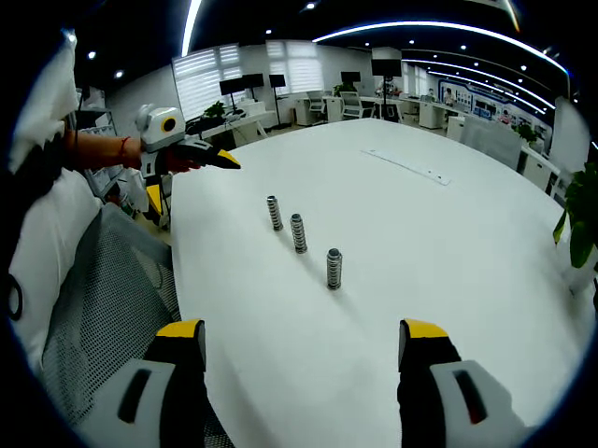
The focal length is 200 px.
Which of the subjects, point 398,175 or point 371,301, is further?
point 398,175

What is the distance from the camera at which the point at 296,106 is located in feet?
13.793

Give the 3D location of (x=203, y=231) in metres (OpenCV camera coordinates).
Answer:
(-0.190, 0.001, 0.342)

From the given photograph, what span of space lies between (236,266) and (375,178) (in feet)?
1.134

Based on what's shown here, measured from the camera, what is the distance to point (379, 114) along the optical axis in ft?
10.143

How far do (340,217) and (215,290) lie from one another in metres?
0.227

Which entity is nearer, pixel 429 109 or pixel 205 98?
pixel 205 98

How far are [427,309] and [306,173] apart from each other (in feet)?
1.311

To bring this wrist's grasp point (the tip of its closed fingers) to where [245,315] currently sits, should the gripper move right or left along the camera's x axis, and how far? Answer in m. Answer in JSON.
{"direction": "left", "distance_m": 0.071}

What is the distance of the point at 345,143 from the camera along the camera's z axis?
0.646m

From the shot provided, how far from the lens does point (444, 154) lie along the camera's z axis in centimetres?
53.7

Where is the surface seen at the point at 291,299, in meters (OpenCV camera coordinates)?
(-0.013, 0.080, 0.221)

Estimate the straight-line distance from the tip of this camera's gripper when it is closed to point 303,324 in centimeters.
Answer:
7.9

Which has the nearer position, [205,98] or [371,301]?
[371,301]

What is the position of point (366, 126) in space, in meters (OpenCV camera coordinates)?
(0.330, -0.541, 0.876)

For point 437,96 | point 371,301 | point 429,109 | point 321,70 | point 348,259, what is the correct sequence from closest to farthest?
point 371,301, point 348,259, point 429,109, point 321,70, point 437,96

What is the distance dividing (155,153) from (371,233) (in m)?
0.371

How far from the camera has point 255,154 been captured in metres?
0.662

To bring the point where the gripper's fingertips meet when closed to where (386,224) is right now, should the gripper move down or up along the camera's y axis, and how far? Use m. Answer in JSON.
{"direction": "up", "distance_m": 0.073}

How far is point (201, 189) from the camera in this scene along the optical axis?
0.503m

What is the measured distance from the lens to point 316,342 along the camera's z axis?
177 millimetres

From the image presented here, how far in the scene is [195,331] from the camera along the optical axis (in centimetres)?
8.4

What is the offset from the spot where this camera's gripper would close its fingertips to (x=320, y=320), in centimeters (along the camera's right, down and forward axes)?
(1.5, 3.4, 7.0)

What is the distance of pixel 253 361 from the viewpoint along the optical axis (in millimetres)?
165

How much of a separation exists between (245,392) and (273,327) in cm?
8.1

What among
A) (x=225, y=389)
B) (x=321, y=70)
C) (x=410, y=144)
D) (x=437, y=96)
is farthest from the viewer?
(x=437, y=96)

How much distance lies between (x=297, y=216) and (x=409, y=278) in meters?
0.163
